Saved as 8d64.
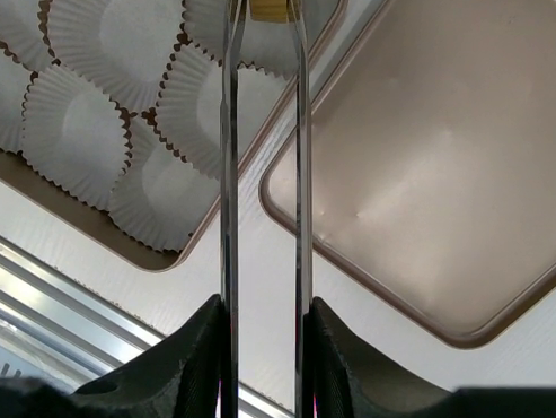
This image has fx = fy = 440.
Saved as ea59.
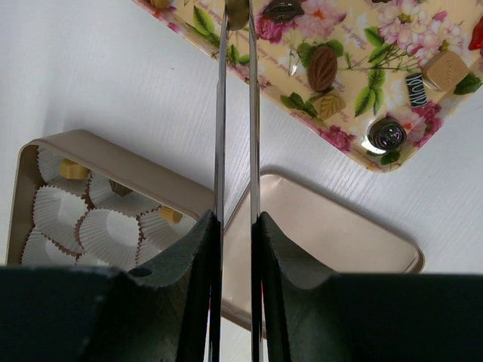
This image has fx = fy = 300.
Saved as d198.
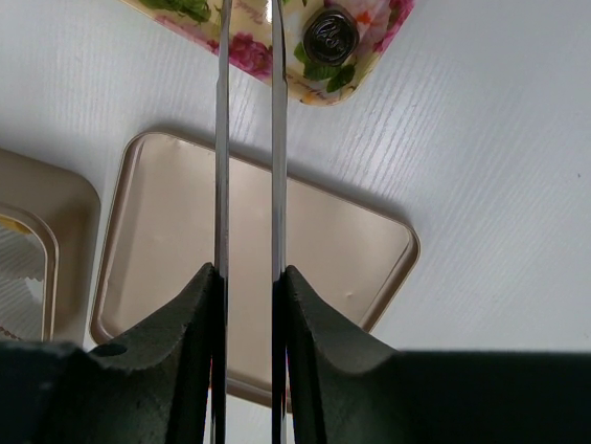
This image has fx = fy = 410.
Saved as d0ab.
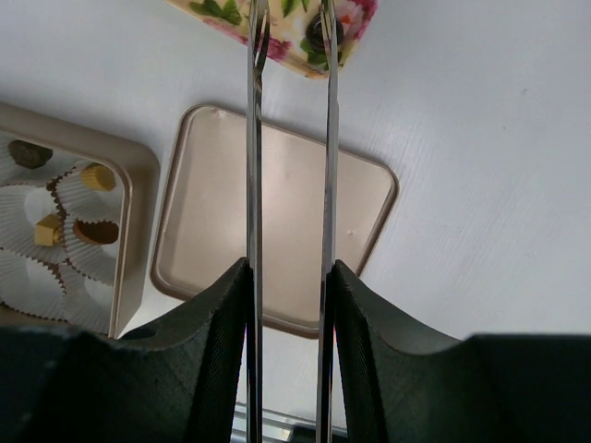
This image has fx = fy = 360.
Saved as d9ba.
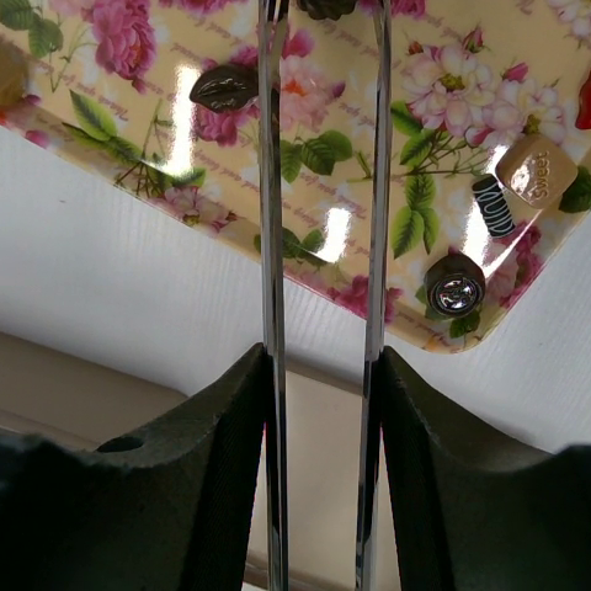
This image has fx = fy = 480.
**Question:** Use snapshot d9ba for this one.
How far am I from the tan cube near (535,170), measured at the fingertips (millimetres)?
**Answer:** 119

